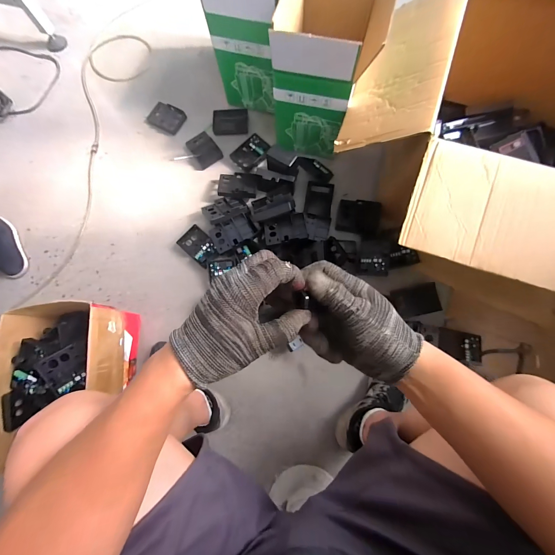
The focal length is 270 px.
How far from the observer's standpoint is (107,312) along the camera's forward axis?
656 millimetres

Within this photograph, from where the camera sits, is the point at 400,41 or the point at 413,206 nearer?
the point at 413,206

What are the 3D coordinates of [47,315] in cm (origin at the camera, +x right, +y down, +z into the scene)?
(-58.1, 9.5, 67.0)

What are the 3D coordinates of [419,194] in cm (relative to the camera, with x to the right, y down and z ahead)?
(27.0, -15.7, 50.3)

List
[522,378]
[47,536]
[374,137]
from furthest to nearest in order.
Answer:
[374,137] → [522,378] → [47,536]

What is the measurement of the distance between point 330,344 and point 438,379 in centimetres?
10.4

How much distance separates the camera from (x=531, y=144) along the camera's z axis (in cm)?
74.1

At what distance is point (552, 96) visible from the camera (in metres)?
0.805

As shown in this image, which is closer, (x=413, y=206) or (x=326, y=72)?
(x=413, y=206)

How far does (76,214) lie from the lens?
34.29 inches

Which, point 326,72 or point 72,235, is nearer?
point 326,72

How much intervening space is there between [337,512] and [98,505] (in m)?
0.336

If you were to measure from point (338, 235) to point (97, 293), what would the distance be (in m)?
0.768

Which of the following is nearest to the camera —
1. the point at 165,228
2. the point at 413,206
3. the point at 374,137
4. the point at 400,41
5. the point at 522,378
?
the point at 522,378

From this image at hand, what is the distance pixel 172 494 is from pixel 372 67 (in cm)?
95.8

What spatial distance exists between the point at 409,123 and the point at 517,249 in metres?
0.323

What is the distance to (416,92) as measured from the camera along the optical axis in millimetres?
579

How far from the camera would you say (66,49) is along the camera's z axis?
3.361 feet

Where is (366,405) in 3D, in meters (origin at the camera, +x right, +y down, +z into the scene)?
(0.217, 0.312, 0.645)

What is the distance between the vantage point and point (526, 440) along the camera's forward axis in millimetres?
226

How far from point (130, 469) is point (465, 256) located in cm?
56.5

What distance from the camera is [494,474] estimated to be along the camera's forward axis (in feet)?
0.811

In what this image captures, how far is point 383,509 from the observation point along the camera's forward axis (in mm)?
368
